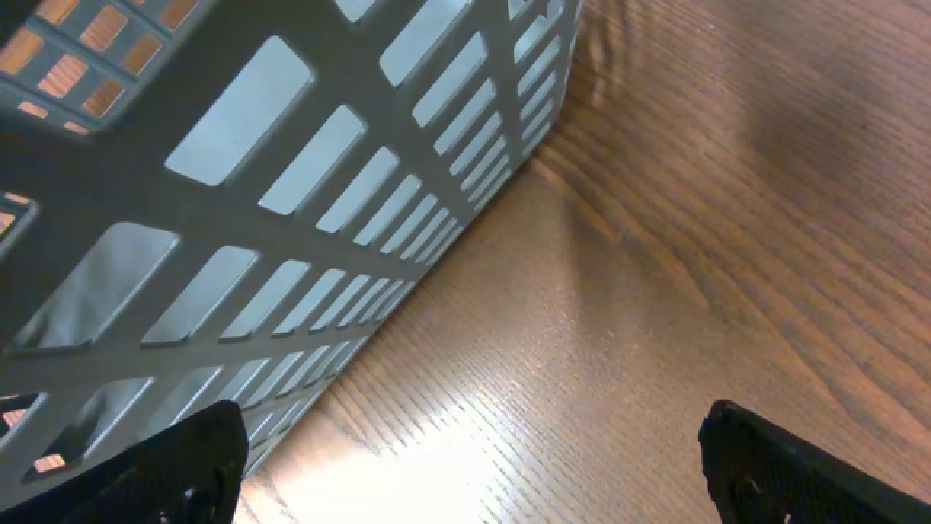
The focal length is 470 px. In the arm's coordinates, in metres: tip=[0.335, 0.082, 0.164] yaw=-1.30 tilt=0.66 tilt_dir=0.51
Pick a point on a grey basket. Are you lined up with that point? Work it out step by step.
Grey basket: at (354, 114)
Going straight down, the gripper lands at: (521, 380)
Error right in the image ≈ -0.019 m
Error up in the image ≈ 0.061 m
Image right, in the arm's axes = (cos(yaw), sin(yaw)) = (cos(-1.30), sin(-1.30)) = (0.267, -0.964)
Image up, in the arm's axes = (-sin(yaw), cos(yaw)) = (0.964, 0.267)
Move = error right * image right + error up * image up = -0.019 * (0.267, -0.964) + 0.061 * (0.964, 0.267) = (0.054, 0.035) m
Target = tip + move = (0.335, 0.082) + (0.054, 0.035) = (0.389, 0.117) m
Length of the move = sqrt(0.054^2 + 0.035^2) = 0.064 m
Lined up (within 0.02 m)? 0.064 >= 0.02, so no
